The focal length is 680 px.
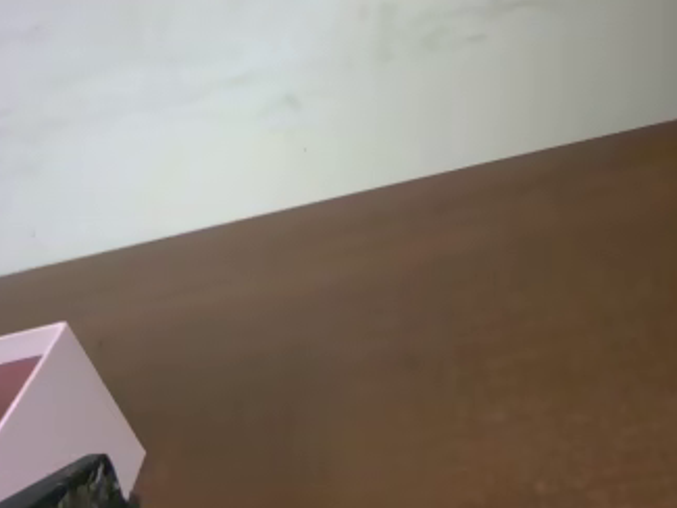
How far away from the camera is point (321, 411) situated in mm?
386

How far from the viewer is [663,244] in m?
0.423

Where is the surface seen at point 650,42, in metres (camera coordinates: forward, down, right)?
(0.554, -0.186, 0.273)

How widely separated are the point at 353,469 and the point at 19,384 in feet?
0.568

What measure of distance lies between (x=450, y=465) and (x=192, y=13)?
42.2cm

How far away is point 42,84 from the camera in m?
0.604

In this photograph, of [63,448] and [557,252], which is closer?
[63,448]

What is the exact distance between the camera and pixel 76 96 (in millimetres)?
609

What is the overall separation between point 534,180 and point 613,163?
0.224ft

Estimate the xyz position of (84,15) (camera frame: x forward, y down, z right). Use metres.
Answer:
(0.575, -0.192, -0.200)

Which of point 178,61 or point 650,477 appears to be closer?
point 650,477

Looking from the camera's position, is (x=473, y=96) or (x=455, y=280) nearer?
(x=455, y=280)

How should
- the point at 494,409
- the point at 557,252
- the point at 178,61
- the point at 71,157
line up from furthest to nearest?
the point at 71,157 > the point at 178,61 > the point at 557,252 > the point at 494,409

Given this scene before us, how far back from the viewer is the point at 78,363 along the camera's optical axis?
34.3cm

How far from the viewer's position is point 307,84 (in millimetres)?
592

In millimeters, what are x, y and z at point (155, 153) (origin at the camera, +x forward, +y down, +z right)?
(630, -90, -158)

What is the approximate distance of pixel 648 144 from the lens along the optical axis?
1.822 ft

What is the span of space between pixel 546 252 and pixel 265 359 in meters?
0.202

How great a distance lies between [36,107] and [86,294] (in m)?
0.165

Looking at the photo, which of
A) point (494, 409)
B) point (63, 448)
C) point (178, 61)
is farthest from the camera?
point (178, 61)

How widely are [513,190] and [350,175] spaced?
0.514ft

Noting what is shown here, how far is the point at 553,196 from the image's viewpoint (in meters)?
0.525

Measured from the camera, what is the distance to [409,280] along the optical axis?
47.9 cm
